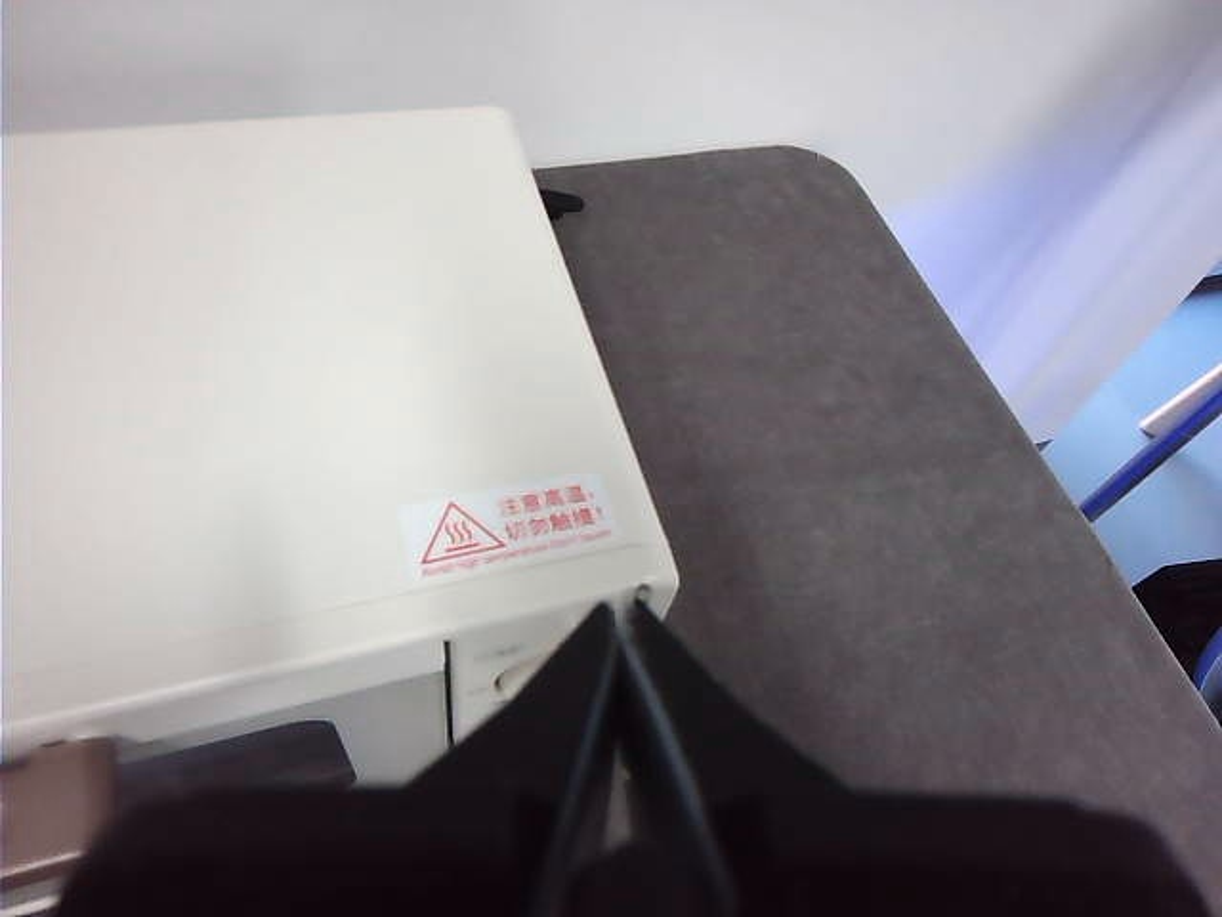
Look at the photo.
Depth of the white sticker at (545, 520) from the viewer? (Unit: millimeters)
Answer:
236 mm
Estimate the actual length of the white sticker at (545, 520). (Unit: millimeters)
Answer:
56 mm
